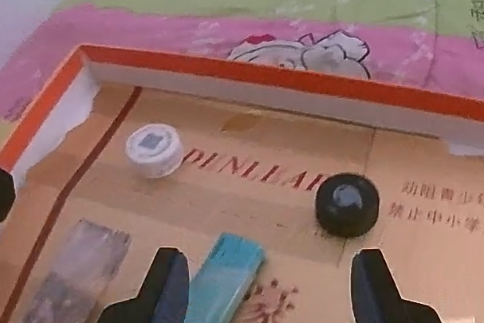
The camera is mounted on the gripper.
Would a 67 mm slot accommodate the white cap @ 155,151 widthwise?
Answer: yep
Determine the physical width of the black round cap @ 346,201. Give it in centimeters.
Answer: 3 cm
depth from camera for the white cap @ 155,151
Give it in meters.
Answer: 0.25 m
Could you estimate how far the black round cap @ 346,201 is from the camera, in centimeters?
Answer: 22 cm
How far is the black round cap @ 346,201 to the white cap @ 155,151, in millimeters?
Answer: 101 mm
